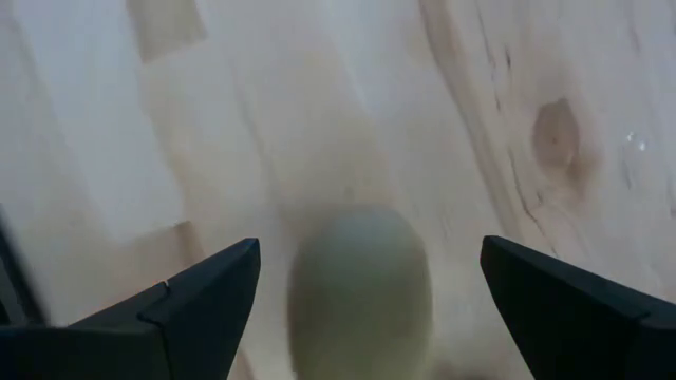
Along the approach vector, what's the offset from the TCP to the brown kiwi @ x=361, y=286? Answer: 2.6 centimetres.
